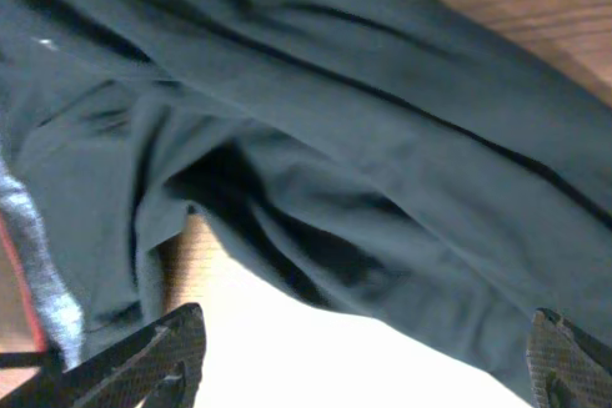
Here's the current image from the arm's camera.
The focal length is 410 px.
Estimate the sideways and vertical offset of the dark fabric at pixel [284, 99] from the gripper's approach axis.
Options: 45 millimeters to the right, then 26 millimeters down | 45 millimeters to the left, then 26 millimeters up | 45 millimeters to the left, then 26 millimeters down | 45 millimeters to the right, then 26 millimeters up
45 millimeters to the left, then 26 millimeters up
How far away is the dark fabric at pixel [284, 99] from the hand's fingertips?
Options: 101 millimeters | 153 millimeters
153 millimeters
